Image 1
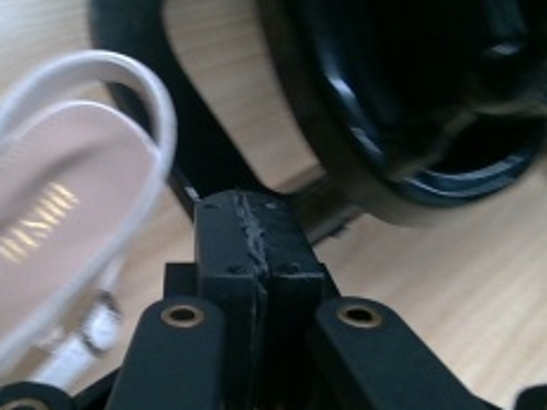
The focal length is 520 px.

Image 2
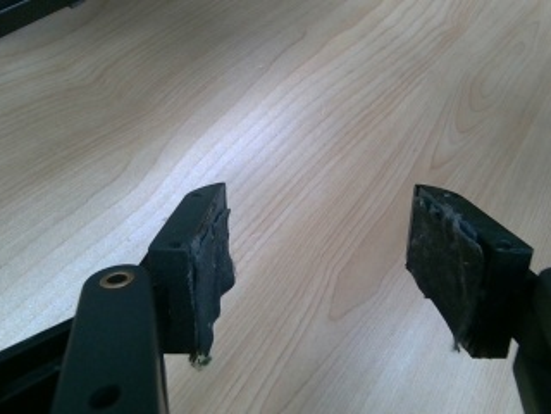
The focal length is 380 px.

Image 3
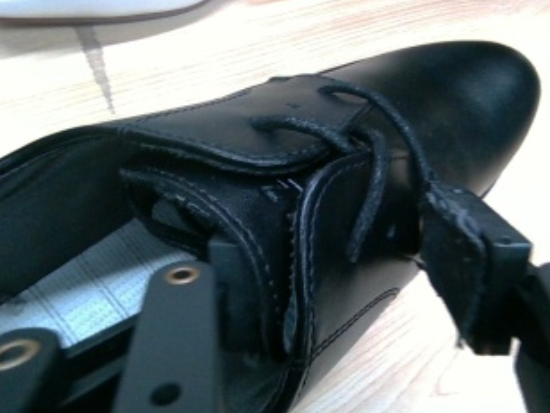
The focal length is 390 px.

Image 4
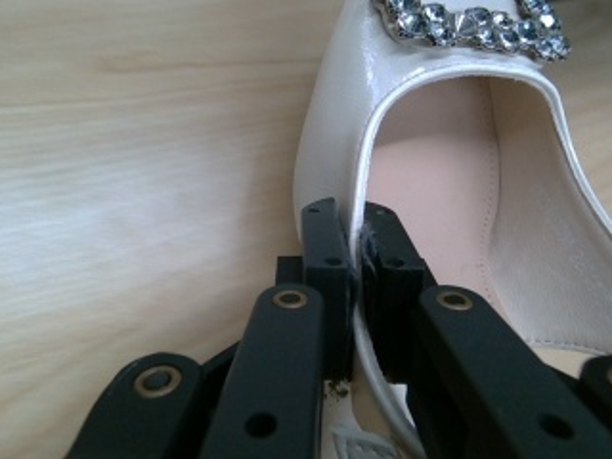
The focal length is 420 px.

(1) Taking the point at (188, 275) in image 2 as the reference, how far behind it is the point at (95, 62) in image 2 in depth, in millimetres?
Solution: Seen from the camera, the point at (95, 62) in image 2 lies further off than the point at (188, 275) in image 2 by about 133 mm.
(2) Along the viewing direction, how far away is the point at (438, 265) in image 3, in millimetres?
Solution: Seen from the camera, the point at (438, 265) in image 3 lies at a depth of 83 mm.
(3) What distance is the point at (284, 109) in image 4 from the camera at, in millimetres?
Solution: The point at (284, 109) in image 4 sits 173 mm from the camera.
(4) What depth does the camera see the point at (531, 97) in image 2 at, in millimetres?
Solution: The range from the camera to the point at (531, 97) in image 2 is 314 mm.
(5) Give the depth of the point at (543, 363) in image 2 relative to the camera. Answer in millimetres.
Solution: The camera is separated from the point at (543, 363) in image 2 by 62 mm.
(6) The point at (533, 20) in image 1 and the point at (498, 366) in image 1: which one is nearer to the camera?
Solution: Between the point at (498, 366) in image 1 and the point at (533, 20) in image 1, the nearer to the camera turns out to be the point at (533, 20) in image 1.
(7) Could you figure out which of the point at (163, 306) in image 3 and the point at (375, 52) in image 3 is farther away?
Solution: Of the point at (163, 306) in image 3 and the point at (375, 52) in image 3, the one sitting further away is the point at (375, 52) in image 3.
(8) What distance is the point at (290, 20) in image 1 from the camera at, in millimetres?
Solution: The point at (290, 20) in image 1 has a depth from the camera of 142 mm.
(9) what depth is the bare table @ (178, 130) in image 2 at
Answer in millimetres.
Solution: Seen from the camera, the bare table @ (178, 130) in image 2 lies at a depth of 206 mm.
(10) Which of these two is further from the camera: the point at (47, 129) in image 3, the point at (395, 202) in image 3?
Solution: Between the point at (395, 202) in image 3 and the point at (47, 129) in image 3, the one that lies farther from the camera is the point at (47, 129) in image 3.
